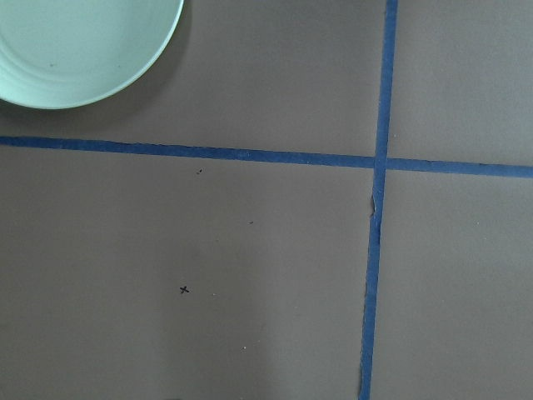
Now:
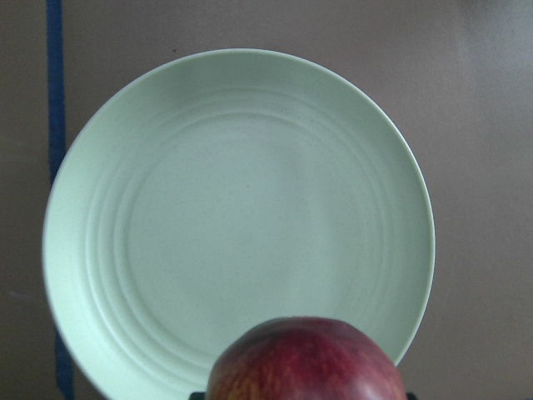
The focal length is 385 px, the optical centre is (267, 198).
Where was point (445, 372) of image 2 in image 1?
[198, 118]
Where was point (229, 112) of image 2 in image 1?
out of view
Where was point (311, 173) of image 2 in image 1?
out of view
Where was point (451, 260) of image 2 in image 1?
[223, 36]
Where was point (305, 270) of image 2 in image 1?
[102, 20]
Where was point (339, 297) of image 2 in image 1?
[123, 43]
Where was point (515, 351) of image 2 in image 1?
[261, 116]
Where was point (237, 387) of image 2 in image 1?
out of view
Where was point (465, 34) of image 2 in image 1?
out of view
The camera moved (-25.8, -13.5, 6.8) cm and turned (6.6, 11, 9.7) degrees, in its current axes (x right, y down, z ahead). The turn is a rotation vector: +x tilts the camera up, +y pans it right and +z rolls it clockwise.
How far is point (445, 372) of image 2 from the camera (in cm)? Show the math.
In image 1: (198, 118)
Lens distortion: small
Without the rotation = (198, 118) rotated by (-6.6, -11, -9.7) degrees = (110, 180)
Parallax in x = 110 - 445 = -335 px
Pixels from centre = 110 - 267 = -157 px
Depth = (focal length * move right - pixels from centre * move ahead) / parallax = (385 * (-25.8) - (-157) * 6.8) / (-335) = (-9933 - (-1067.6)) / (-335) = -8865.4 / (-335) = 26.5 cm
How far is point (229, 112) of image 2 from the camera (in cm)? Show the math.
In image 1: out of view, so can't triangulate
Estimated depth ≈ 25.6 cm
